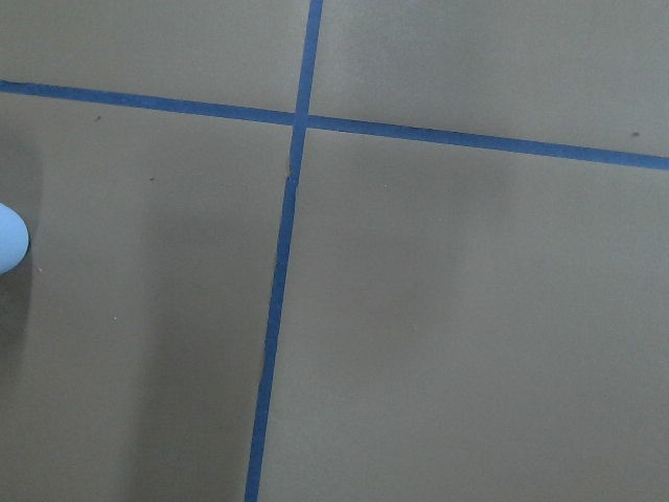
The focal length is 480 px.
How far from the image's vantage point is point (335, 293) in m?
0.374

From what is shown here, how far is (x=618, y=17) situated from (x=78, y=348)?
494mm

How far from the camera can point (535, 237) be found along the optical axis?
0.373 m

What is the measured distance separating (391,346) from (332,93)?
20.2 cm

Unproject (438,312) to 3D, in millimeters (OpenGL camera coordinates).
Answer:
(79, -48, -372)

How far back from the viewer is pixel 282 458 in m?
0.371

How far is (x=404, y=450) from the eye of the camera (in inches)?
14.54

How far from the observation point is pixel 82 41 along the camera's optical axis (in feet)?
1.255

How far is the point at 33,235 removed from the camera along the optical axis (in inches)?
14.93

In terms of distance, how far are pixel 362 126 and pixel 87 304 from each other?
25.6cm

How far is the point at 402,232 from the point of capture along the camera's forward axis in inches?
14.73

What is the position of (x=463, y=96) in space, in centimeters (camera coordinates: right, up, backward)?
(9.9, 11.9, -37.6)

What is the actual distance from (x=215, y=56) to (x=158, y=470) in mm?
324

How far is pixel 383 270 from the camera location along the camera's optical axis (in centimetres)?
37.4

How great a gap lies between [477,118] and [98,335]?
1.112 ft

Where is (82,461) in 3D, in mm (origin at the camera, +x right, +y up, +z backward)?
(-196, -164, -373)

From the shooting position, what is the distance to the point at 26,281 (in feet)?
1.240

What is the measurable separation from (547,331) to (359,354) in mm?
145
